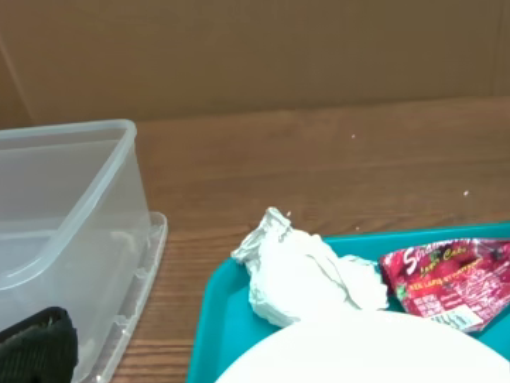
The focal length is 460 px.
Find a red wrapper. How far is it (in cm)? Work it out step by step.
Pixel: (457, 280)
Edges: (476, 239), (494, 316)
Apparent size = √((494 - 476)² + (316 - 239)²) = 79 px
True size ≈ 5.1 cm
Depth = focal length × true size / apparent size = 460 × 5.1 / 79 = 29.7 cm
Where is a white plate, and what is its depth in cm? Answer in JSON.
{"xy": [394, 361], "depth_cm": 25.5}
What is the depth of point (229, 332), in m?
0.302
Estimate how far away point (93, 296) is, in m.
0.282
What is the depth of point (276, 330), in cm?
30.0
